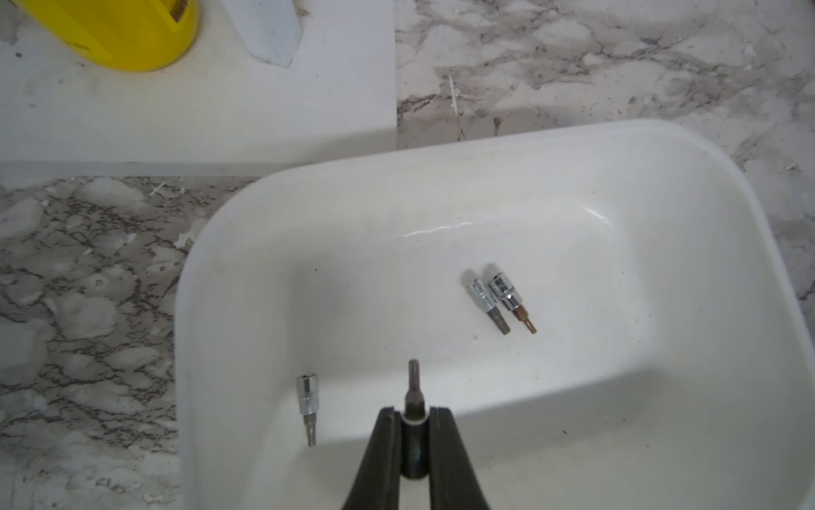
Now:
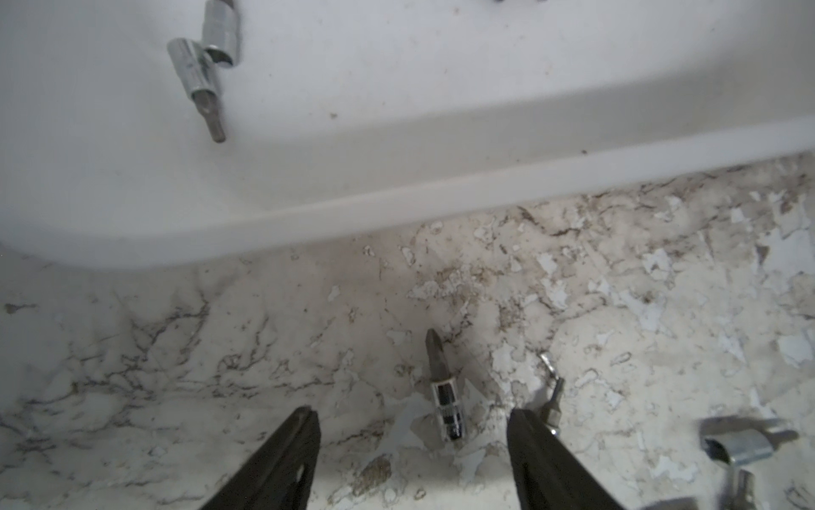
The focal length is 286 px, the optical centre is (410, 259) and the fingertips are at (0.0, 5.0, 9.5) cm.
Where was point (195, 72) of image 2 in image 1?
[311, 402]
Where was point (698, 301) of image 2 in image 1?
out of view
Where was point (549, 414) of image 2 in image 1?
out of view
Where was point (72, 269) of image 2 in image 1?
out of view
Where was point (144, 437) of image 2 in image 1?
out of view
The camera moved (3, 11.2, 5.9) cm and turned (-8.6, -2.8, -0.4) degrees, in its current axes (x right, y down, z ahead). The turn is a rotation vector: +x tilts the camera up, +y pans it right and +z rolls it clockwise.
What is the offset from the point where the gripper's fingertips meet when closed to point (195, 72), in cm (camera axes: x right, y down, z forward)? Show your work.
Match in image 1: (311, 402)
Lens distortion: small, but non-square pixels can throw off triangulation
Estimated depth ≈ 10.3 cm
Right of the camera ≈ -7.8 cm
Down from the camera ≈ -6.3 cm
From the fingertips = (right, down, depth) - fingertips = (-7.8, -6.3, 10.3) - (0.0, 5.0, 9.5) = (-7.8, -11.3, 0.8) cm
Would the fingertips close on that exact spot? no
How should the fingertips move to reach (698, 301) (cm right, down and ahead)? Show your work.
Match in image 1: out of view, so can't triangulate
Estimated depth ≈ 11.5 cm
Right of the camera = (x - centre x) × depth / focal length = (698 - 410) × 11.5 / 286 = 11.6 cm
Down from the camera = (y - centre y) × depth / focal length = (301 - 259) × 11.5 / 286 = 1.7 cm
From the fingertips = (right, down, depth) - fingertips = (11.6, 1.7, 11.5) - (0.0, 5.0, 9.5) = (11.6, -3.3, 2.0) cm
Would the fingertips close on that exact spot? no
